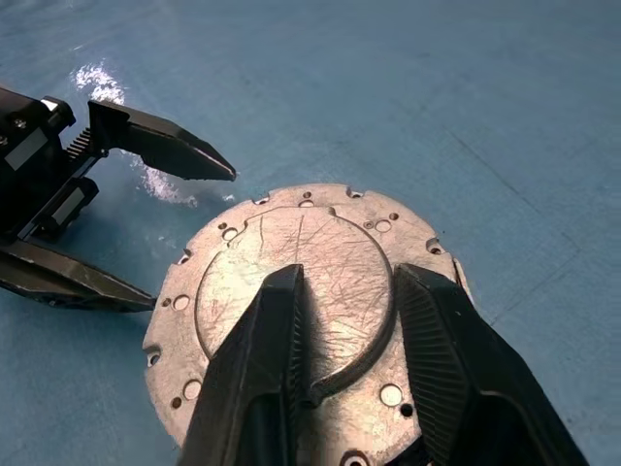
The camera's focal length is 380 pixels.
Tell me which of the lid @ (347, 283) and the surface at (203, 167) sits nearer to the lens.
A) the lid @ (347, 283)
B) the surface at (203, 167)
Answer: A)
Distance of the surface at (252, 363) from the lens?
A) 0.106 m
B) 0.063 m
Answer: B)
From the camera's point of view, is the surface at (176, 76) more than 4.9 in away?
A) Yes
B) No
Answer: A)
